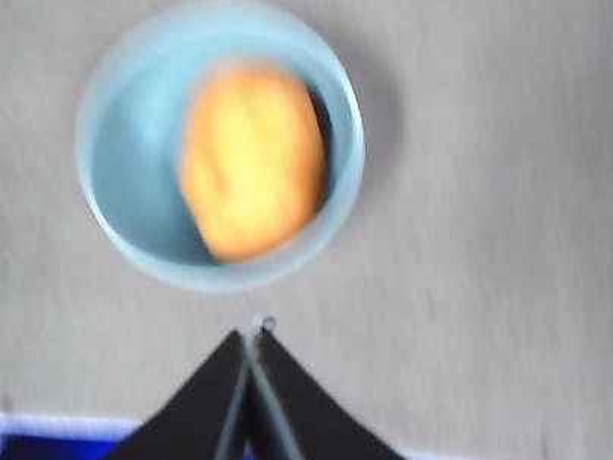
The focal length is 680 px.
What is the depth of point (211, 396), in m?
0.100
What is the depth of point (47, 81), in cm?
36.9
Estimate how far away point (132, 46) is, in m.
0.365
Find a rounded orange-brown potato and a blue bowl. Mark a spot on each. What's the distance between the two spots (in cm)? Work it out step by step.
Rounded orange-brown potato: at (251, 169), depth ≈ 27.9 cm
Blue bowl: at (137, 97), depth ≈ 31.8 cm
Gap in the image plane ≈ 6.4 cm
Depth gap = 31.8 − 27.9 = 3.9 cm
Total distance = √(gap in the image plane² + depth gap²) = √(6.4² + 3.9²) = 7.5 cm
